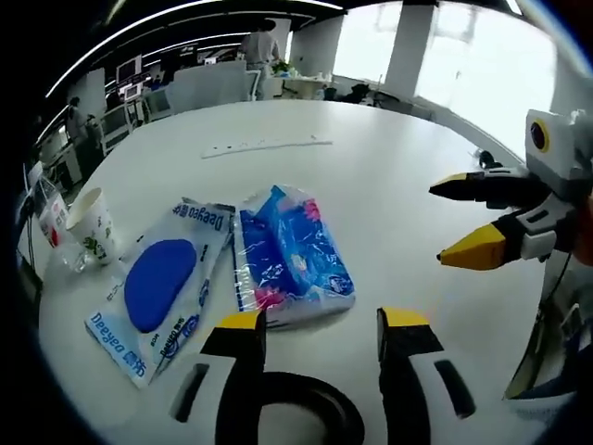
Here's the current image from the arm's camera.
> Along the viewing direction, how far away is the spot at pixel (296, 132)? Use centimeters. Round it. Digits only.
45
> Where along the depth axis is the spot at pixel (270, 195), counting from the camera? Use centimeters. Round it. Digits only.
21
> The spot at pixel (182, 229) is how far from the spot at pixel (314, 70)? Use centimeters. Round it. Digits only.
526
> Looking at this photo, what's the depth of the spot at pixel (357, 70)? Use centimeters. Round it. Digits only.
269
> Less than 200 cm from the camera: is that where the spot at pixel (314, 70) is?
no
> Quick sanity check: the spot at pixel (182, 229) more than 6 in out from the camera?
yes
